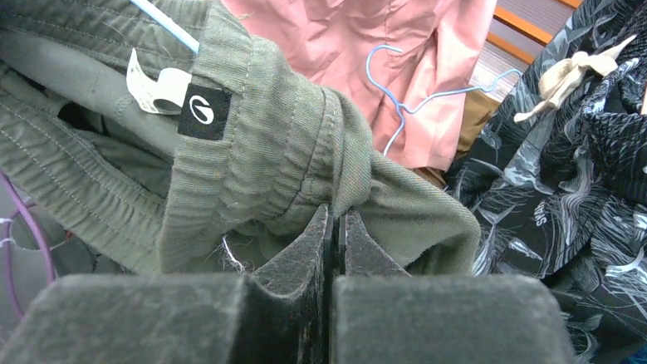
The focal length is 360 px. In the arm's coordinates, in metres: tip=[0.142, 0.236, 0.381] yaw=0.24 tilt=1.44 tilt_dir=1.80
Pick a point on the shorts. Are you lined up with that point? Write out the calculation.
Shorts: pixel (274, 123)
Going straight down, the gripper lands at: (341, 212)
Gap right in the picture ≈ -0.028 m
Gap up in the picture ≈ 0.022 m
Picture right, in the arm's axes = (cos(yaw), sin(yaw)) = (cos(0.24), sin(0.24)) = (0.971, 0.238)
Picture up, in the arm's axes = (-sin(yaw), cos(yaw)) = (-0.238, 0.971)
Move = gap right × picture right + gap up × picture up = -0.028 × (0.971, 0.238) + 0.022 × (-0.238, 0.971) = (-0.032, 0.015) m
Target = tip + move = (0.142, 0.236) + (-0.032, 0.015) = (0.110, 0.251) m
Distance to move = √((-0.032)² + 0.015²) = 0.035 m
Lined up (within 0.02 m)? 0.035 ≥ 0.02, so no
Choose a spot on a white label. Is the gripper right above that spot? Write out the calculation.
White label: pixel (162, 86)
Going straight down, the gripper lands at: (341, 212)
Gap right in the picture ≈ -0.082 m
Gap up in the picture ≈ 0.052 m
Picture right, in the arm's axes = (cos(yaw), sin(yaw)) = (cos(0.24), sin(0.24)) = (0.971, 0.238)
Picture up, in the arm's axes = (-sin(yaw), cos(yaw)) = (-0.238, 0.971)
Move = gap right × picture right + gap up × picture up = -0.082 × (0.971, 0.238) + 0.052 × (-0.238, 0.971) = (-0.092, 0.031) m
Target = tip + move = (0.142, 0.236) + (-0.092, 0.031) = (0.050, 0.267) m
Distance to move = √((-0.092)² + 0.031²) = 0.097 m
Lined up (within 0.02 m)? 0.097 ≥ 0.02, so no
